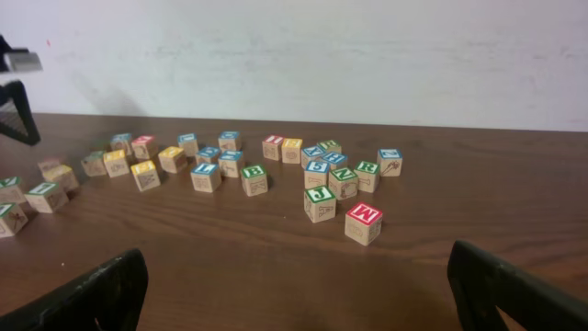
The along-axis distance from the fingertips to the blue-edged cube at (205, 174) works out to 30 centimetres.
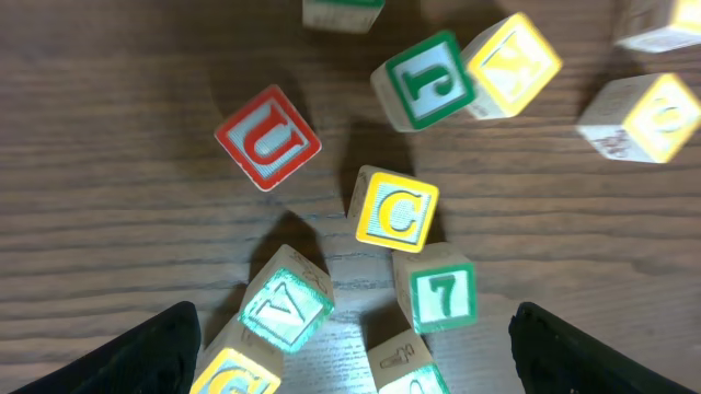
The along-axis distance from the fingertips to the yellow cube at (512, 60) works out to 8 centimetres.
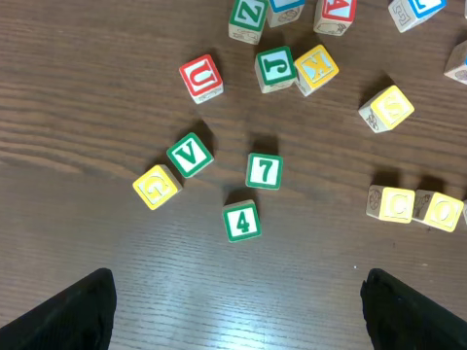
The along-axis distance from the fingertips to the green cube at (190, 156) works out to 19 centimetres.
